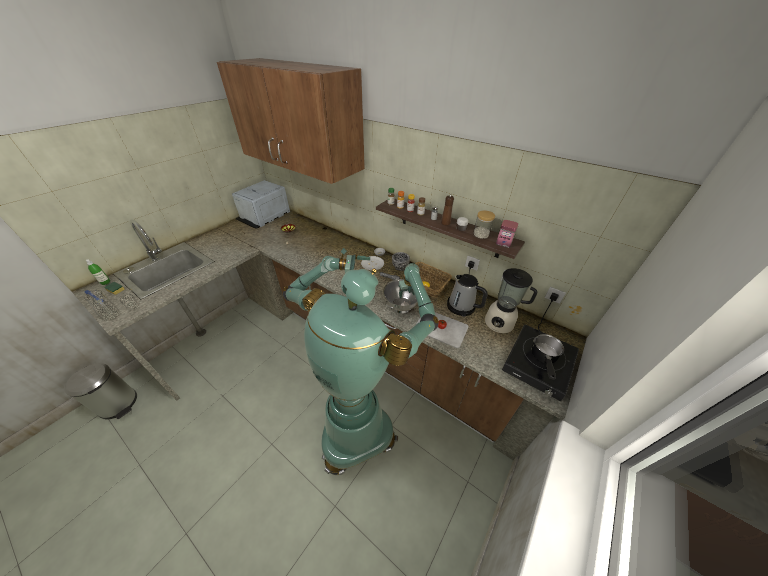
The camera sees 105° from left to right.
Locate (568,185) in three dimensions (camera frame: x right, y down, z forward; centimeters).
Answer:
(84.5, -46.9, 134.9)

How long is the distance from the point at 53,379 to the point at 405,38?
3.111m

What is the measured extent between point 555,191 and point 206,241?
247.4 cm

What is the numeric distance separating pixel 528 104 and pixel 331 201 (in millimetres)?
1528

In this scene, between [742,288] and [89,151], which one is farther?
[89,151]

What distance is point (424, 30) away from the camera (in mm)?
1363

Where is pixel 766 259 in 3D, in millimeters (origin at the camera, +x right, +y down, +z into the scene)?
(735, -55, 566)

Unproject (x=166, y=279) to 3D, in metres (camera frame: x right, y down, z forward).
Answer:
(-1.689, -0.066, 2.288)

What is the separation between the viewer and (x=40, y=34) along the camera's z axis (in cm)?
145.7

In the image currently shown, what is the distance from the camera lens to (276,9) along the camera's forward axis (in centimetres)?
175.5

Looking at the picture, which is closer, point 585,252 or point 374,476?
point 585,252

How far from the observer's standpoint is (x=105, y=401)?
6.796 ft

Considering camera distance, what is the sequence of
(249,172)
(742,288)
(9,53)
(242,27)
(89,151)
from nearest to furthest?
(742,288) → (9,53) → (89,151) → (242,27) → (249,172)

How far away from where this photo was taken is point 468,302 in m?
1.762

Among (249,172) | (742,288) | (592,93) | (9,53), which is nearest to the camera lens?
(742,288)

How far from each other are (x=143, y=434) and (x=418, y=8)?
3.072 m

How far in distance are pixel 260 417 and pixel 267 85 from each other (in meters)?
2.201

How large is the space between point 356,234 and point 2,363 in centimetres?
239.3

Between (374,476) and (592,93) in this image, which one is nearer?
(592,93)

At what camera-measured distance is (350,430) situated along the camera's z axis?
5.310 feet

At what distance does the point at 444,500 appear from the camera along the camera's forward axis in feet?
6.003

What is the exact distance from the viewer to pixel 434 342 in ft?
5.462

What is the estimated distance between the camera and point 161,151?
6.665 ft
